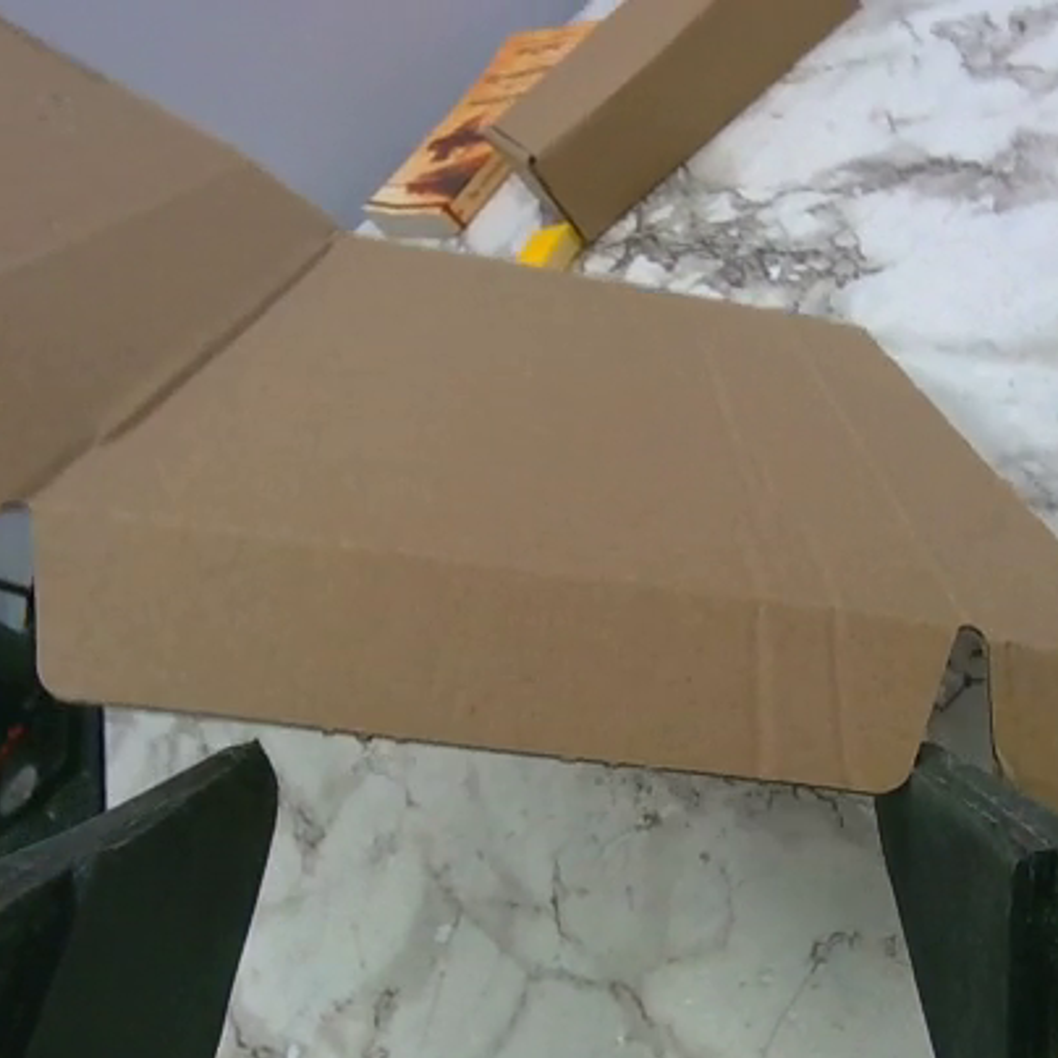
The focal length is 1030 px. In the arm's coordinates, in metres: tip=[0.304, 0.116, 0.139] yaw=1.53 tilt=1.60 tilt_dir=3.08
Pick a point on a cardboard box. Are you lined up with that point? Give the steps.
Cardboard box: at (624, 564)
Going straight down, the gripper lands at: (573, 759)
Gap right in the picture ≈ 0.024 m
Gap up in the picture ≈ 0.007 m
Picture right, in the arm's axes = (cos(yaw), sin(yaw)) = (cos(1.53), sin(1.53)) = (0.041, 0.999)
Picture up, in the arm's axes = (-sin(yaw), cos(yaw)) = (-0.999, 0.041)
Move = gap right × picture right + gap up × picture up = 0.024 × (0.041, 0.999) + 0.007 × (-0.999, 0.041) = (-0.006, 0.024) m
New position = tip + move = (0.304, 0.116) + (-0.006, 0.024) = (0.298, 0.140) m
Distance to move = √((-0.006)² + 0.024²) = 0.025 m
Lined up (within 0.02 m)? 0.025 ≥ 0.02, so no
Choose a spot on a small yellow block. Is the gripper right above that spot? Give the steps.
Small yellow block: at (553, 247)
Going straight down, the gripper lands at: (573, 759)
Gap right in the picture ≈ -0.090 m
Gap up in the picture ≈ 0.416 m
Picture right, in the arm's axes = (cos(yaw), sin(yaw)) = (cos(1.53), sin(1.53)) = (0.041, 0.999)
Picture up, in the arm's axes = (-sin(yaw), cos(yaw)) = (-0.999, 0.041)
Move = gap right × picture right + gap up × picture up = -0.090 × (0.041, 0.999) + 0.416 × (-0.999, 0.041) = (-0.419, -0.073) m
New position = tip + move = (0.304, 0.116) + (-0.419, -0.073) = (-0.115, 0.043) m
Distance to move = √((-0.419)² + (-0.073)²) = 0.425 m
Lined up (within 0.02 m)? 0.425 ≥ 0.02, so no
